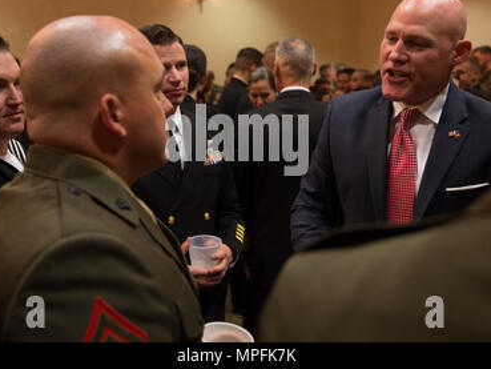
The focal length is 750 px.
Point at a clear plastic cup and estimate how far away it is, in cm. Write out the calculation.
Location: (225, 333)
Endpoints: (204, 331), (253, 337)
Size in the image = sqrt((253 - 204)**2 + (337 - 331)**2) = 49 px
Actual size ~ 10.4 cm
Depth = focal length * actual size / size in the image = 750 * 10.4 / 49 = 159.2 cm
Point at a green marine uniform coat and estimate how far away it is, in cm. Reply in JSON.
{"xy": [77, 263], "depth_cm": 127.2}
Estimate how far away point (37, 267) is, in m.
1.260
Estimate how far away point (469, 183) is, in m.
1.815
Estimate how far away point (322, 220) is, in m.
2.068
